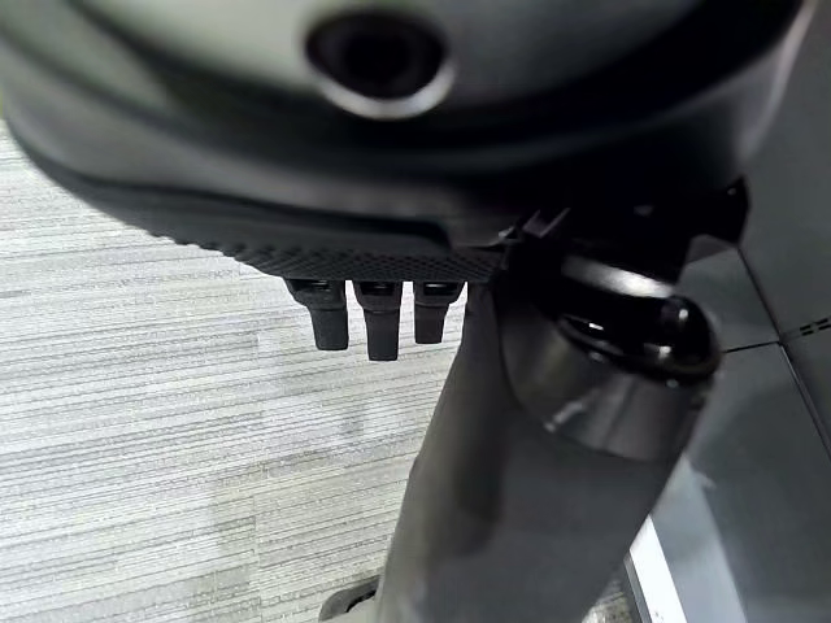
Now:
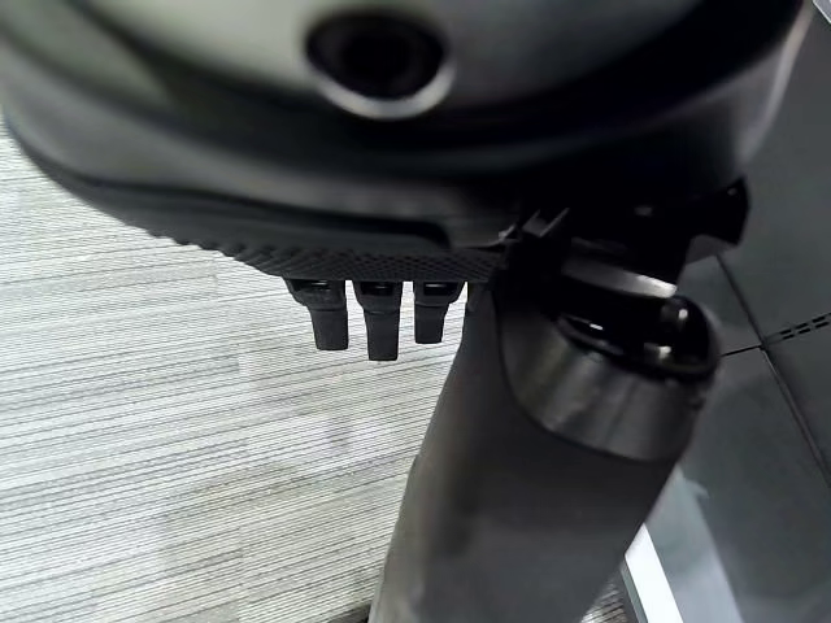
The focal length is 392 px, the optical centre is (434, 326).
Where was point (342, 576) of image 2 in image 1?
[349, 548]
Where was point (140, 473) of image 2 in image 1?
[162, 439]
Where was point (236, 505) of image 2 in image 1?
[251, 474]
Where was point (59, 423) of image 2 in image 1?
[87, 389]
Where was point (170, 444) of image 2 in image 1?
[191, 413]
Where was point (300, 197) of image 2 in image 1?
on the gripper
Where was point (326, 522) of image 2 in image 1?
[336, 495]
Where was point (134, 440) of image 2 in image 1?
[157, 408]
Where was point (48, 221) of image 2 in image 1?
hidden
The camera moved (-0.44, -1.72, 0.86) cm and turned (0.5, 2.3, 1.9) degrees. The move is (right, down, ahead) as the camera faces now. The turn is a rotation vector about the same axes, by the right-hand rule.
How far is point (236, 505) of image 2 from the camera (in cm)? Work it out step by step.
Same point in image 1: (251, 474)
Lens distortion: small
Without the rotation = (251, 474) rotated by (-0.5, -2.3, -1.9) degrees = (236, 487)
Shift in y = 487 - 505 = -18 px
Pixels from centre = 487 - 326 = 161 px
Depth = (focal length × move down - pixels from centre × move ahead) / shift = (392 × (-1.72) - 161 × 0.86) / (-18) = (-674.24 - 138.46) / (-18) = -812.7 / (-18) = 45.2 cm
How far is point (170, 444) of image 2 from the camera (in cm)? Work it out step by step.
Same point in image 1: (191, 413)
Lens distortion: small
Without the rotation = (191, 413) rotated by (-0.5, -2.3, -1.9) degrees = (171, 427)
Shift in y = 427 - 444 = -17 px
Pixels from centre = 427 - 326 = 101 px
Depth = (focal length × move down - pixels from centre × move ahead) / shift = (392 × (-1.72) - 101 × 0.86) / (-17) = (-674.24 - 86.86) / (-17) = -761.1 / (-17) = 44.8 cm
